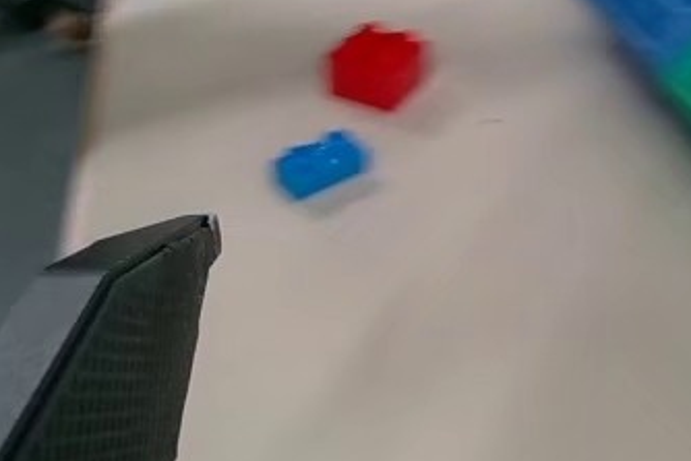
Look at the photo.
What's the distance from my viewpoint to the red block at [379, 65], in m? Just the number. 0.314
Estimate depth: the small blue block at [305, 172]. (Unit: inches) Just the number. 10.6
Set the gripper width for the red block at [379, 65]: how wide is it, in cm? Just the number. 3.7
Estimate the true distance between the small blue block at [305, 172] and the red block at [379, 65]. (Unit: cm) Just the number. 6.4
